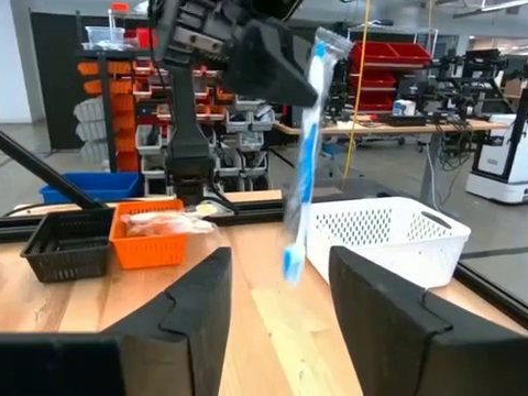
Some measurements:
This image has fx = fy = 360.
Q1. Is the black basket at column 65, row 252 within a radius of 80 cm around the gripper fingertips? (Y/N)
A1. Y

